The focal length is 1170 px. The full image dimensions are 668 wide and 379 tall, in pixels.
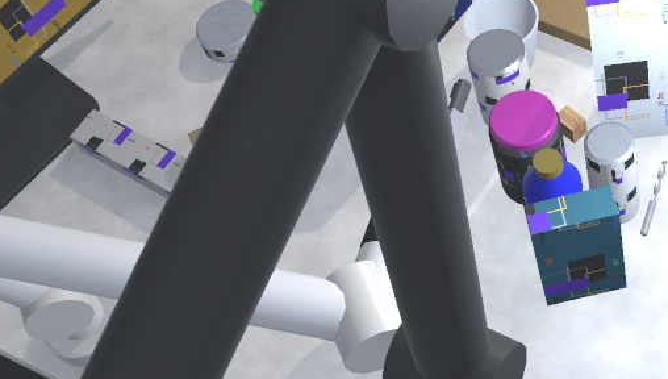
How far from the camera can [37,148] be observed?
1.545 metres

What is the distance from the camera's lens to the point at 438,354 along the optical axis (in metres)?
0.948

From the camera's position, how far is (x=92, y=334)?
134.7 centimetres

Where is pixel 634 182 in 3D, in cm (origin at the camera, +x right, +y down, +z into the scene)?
(31.9, -0.8, 122.5)

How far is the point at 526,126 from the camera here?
48.31 inches

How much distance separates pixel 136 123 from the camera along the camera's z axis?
1.538 metres

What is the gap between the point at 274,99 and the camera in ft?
2.007

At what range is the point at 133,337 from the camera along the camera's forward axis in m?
0.608

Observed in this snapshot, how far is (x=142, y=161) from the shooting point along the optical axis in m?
1.457

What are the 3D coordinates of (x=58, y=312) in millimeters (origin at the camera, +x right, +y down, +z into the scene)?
(-294, 132, 1271)

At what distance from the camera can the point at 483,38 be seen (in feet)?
4.302

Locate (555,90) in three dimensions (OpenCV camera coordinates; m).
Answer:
(0.267, -0.120, 1.398)
